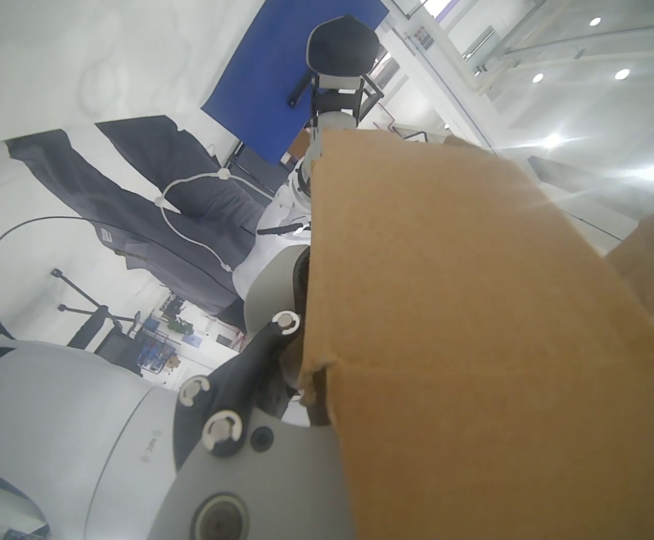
**Question:** Distance of point <75, 478> from the lens? Tell me briefly.
**Answer:** The camera is 24.7 centimetres from point <75, 478>.

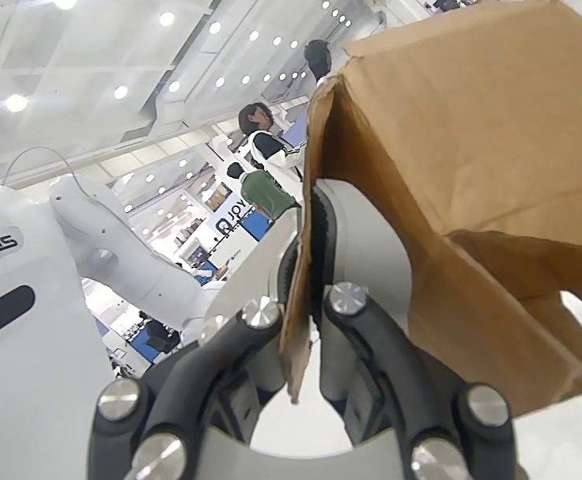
**Question:** Distance of point <408, 86> from the lens? Tell me briefly.
**Answer:** The camera is 11.8 centimetres from point <408, 86>.

